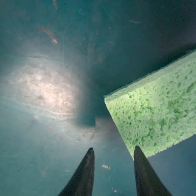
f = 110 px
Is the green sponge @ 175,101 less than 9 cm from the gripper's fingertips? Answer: yes
